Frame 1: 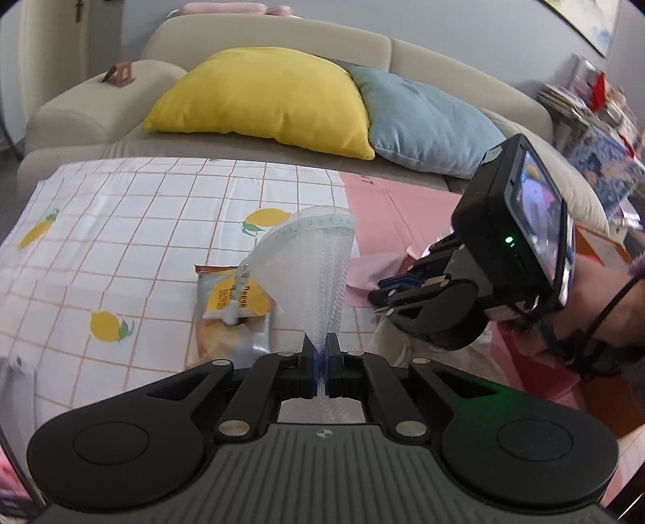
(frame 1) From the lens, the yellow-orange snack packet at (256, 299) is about 0.23 m away.
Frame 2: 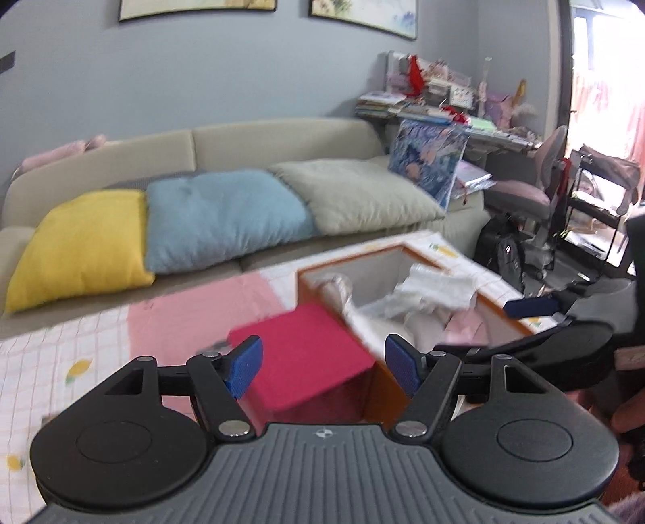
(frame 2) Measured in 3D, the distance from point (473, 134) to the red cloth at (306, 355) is 1.35 m.
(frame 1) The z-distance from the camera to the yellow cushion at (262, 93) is 0.47 m.
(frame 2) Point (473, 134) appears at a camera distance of 1.19 m.
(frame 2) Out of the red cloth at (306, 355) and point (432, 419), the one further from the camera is the red cloth at (306, 355).
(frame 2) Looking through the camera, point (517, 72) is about 1.58 m away.
